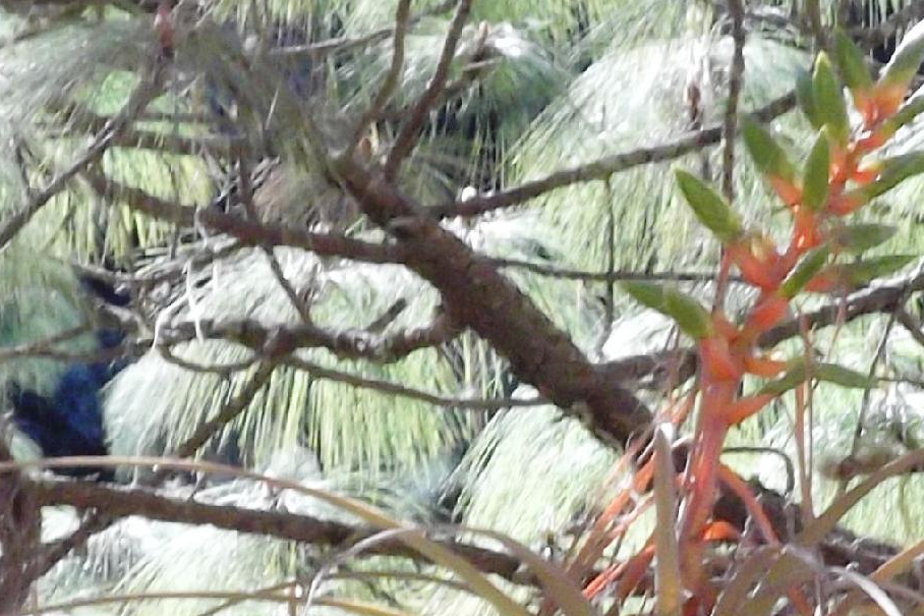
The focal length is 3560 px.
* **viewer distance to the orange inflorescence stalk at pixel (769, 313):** 1.90 m
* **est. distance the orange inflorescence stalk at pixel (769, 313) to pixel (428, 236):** 1.14 m
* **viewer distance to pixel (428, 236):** 3.00 m
